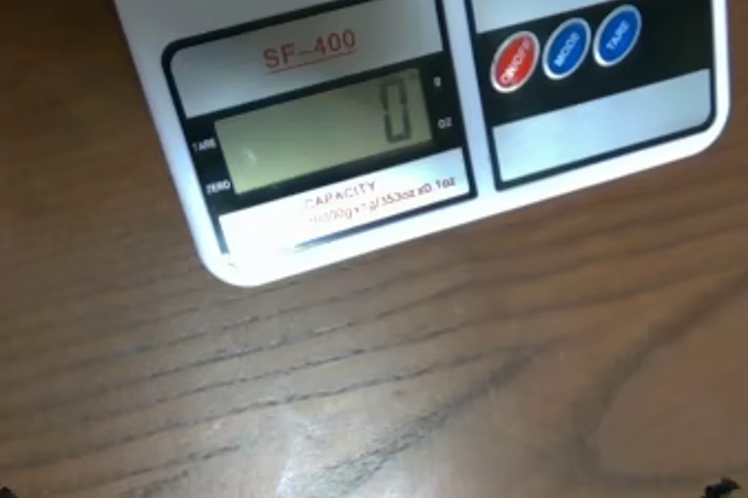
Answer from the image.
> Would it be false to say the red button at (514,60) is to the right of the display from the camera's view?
No
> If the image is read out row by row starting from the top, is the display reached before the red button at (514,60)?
No
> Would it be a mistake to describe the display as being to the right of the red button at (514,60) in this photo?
Yes
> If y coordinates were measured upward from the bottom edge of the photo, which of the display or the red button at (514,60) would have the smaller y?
The display
